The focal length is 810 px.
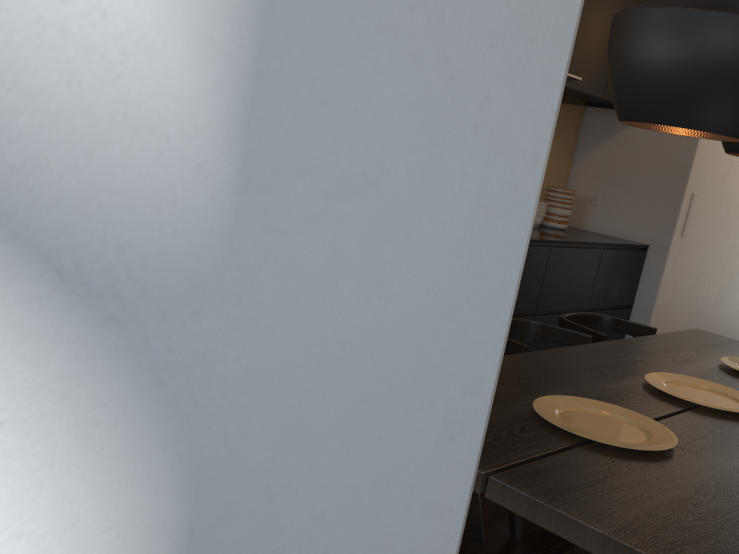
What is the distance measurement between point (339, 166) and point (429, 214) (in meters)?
0.04

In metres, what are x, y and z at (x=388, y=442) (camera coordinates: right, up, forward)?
(0.01, -0.05, 0.26)

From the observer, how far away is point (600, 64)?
193 inches

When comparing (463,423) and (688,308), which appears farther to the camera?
(688,308)

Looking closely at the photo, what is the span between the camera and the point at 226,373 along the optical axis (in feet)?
0.66

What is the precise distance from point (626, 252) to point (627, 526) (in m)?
4.04

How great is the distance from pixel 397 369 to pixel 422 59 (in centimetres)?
9

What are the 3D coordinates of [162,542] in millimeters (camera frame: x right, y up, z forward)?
(-52, -67, 200)

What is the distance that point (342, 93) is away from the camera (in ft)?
0.68

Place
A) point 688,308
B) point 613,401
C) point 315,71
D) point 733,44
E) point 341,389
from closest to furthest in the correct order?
point 315,71, point 341,389, point 733,44, point 613,401, point 688,308

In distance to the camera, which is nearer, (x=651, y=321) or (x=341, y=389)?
(x=341, y=389)

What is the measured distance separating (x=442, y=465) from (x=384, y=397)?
0.05 metres

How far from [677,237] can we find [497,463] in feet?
13.9

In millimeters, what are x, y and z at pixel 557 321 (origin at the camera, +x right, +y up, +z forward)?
(1123, -267, 4853)

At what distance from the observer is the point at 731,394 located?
8.46 feet

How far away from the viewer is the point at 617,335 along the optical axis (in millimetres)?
5527

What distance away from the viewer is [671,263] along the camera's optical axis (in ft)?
18.0

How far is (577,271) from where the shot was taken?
4875 mm

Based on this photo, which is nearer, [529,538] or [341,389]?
[341,389]

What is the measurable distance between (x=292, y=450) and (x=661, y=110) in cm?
171

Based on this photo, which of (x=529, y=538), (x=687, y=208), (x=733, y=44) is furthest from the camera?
(x=687, y=208)

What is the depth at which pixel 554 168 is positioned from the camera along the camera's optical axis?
5734 mm

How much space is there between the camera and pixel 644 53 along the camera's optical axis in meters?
1.75
